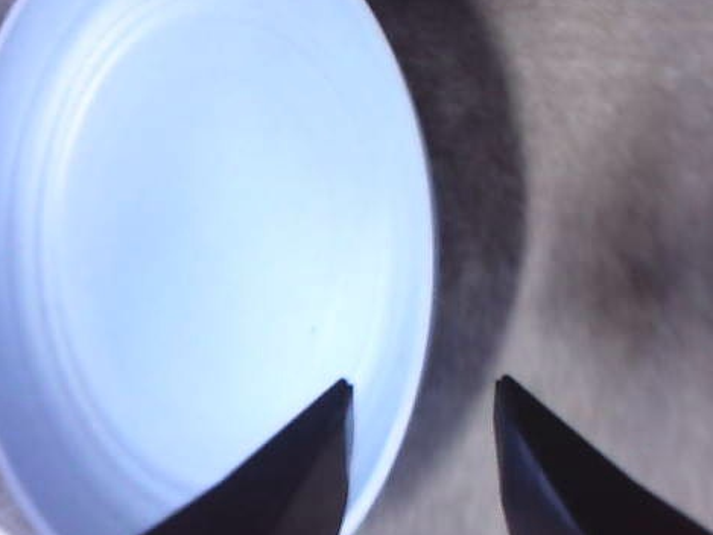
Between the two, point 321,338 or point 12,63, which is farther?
point 12,63

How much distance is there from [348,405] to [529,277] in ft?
0.20

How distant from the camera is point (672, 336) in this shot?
138mm

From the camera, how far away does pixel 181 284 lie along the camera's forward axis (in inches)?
8.88

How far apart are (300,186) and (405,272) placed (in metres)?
0.04

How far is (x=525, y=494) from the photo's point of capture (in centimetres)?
9.9

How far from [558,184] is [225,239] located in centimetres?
10.6

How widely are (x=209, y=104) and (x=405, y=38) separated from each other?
0.07m

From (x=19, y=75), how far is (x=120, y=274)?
7.4 centimetres

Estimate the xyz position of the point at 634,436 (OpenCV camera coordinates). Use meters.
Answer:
(0.059, 0.036, 0.144)

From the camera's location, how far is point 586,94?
0.15m

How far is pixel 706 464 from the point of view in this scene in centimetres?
13.6

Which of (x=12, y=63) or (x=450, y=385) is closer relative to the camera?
(x=450, y=385)

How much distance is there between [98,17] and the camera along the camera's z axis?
232 mm

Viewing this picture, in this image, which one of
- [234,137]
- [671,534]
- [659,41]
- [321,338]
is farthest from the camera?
[234,137]

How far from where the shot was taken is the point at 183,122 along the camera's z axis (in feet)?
0.74

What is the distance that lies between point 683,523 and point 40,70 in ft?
0.78

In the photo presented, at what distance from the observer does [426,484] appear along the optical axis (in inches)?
6.92

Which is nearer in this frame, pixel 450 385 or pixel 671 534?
pixel 671 534

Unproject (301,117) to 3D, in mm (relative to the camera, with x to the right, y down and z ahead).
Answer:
(-15, -42, 195)

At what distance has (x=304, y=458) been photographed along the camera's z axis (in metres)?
0.09

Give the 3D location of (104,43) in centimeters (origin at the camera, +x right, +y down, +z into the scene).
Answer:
(-8.6, -7.7, 24.2)

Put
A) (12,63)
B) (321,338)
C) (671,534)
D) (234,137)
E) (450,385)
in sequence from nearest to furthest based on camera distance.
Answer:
(671,534), (450,385), (321,338), (234,137), (12,63)
